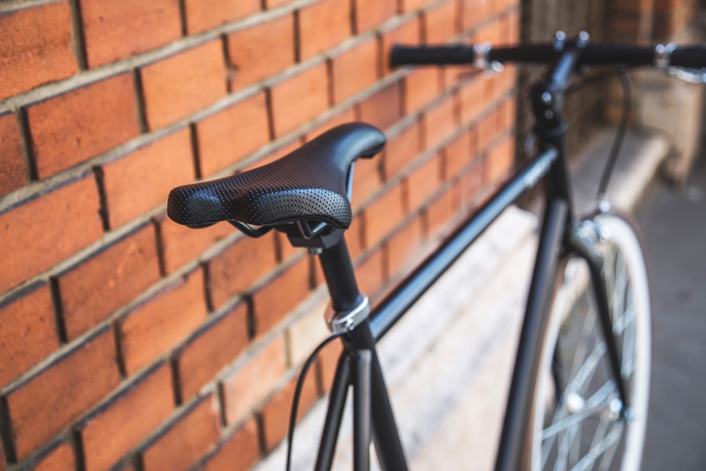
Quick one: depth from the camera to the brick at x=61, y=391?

1.32 m

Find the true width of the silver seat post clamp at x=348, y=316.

0.04 m

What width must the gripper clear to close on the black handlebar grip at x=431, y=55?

0.03 m

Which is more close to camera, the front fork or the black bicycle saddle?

the black bicycle saddle

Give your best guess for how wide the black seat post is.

0.03 m

